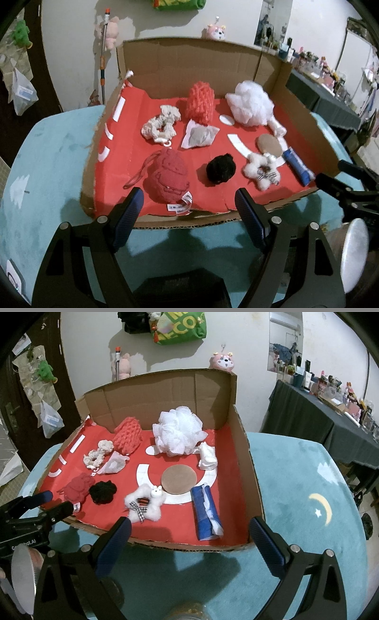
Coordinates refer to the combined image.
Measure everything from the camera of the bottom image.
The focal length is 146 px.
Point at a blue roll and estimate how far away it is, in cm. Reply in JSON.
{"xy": [206, 512], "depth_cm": 17.2}
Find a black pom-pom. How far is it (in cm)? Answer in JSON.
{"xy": [103, 492], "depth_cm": 18.4}
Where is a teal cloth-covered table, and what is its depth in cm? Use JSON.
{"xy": [308, 492], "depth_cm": 19.6}
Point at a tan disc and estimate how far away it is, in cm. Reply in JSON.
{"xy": [179, 479], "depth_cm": 21.9}
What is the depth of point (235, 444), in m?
0.226
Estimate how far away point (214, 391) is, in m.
0.247
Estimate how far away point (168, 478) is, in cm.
22.1
